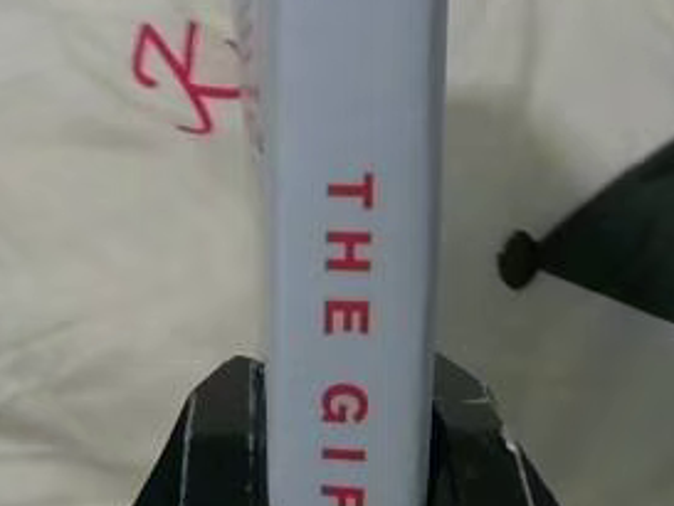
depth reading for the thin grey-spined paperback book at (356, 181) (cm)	7
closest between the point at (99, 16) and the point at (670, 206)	point at (670, 206)
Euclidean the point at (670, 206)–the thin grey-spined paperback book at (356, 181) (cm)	24
